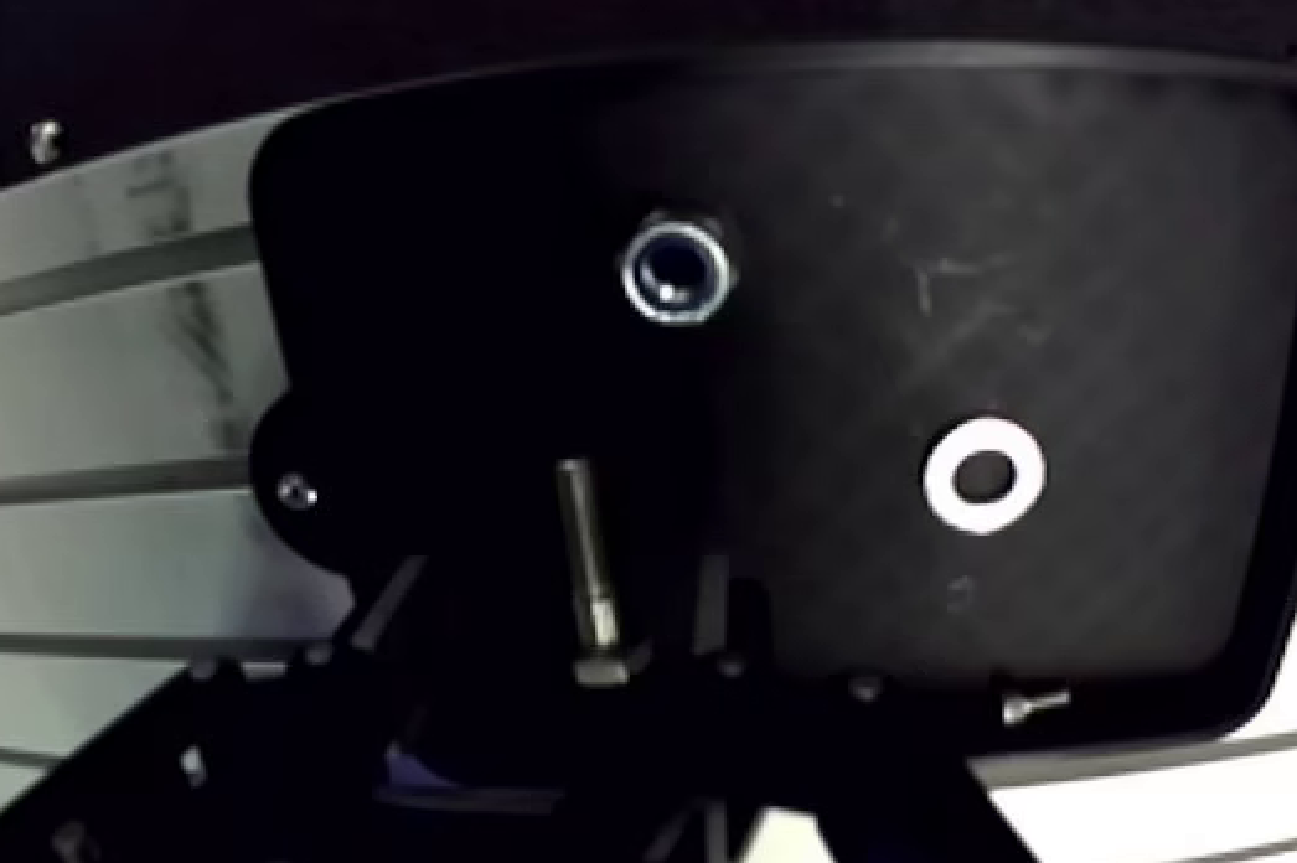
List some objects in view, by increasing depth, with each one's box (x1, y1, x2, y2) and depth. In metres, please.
- white washer: [923, 417, 1047, 536]; 0.175 m
- small silver screw: [275, 471, 320, 511]; 0.180 m
- silver bolt: [556, 459, 632, 687]; 0.185 m
- small silver screw: [30, 119, 64, 166]; 0.975 m

